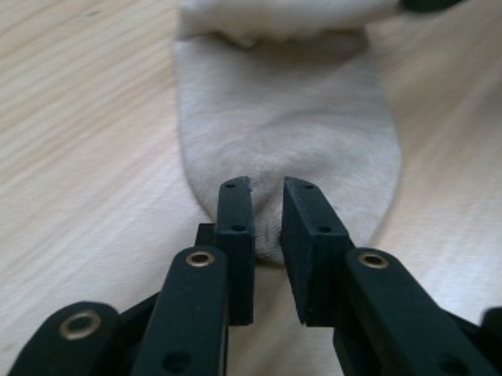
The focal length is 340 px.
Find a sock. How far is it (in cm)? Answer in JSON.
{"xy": [285, 117], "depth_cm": 12.7}
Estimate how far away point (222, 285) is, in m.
0.060
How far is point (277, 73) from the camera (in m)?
0.143
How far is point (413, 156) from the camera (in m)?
0.135
